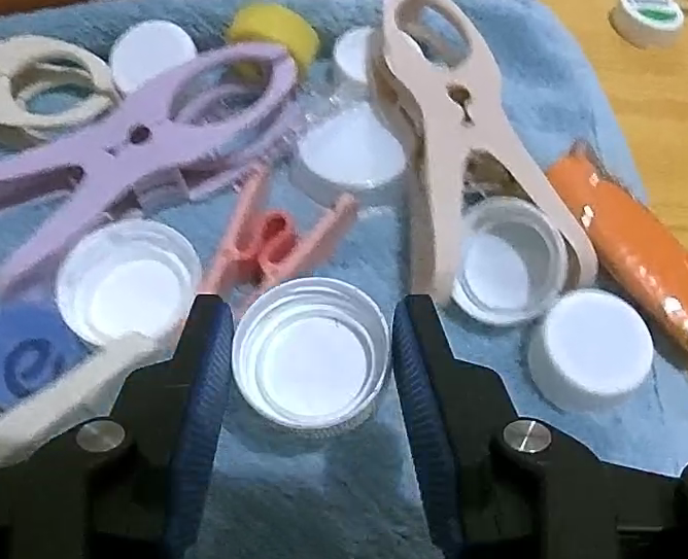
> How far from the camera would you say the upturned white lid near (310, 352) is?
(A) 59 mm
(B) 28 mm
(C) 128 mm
(C)
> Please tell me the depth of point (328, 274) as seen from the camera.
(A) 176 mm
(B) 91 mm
(A)
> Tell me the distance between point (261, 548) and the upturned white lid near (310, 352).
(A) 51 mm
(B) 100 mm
(A)
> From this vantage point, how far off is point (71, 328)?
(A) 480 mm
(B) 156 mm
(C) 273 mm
(B)
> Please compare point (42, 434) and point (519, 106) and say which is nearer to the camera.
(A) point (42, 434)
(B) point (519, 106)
(A)
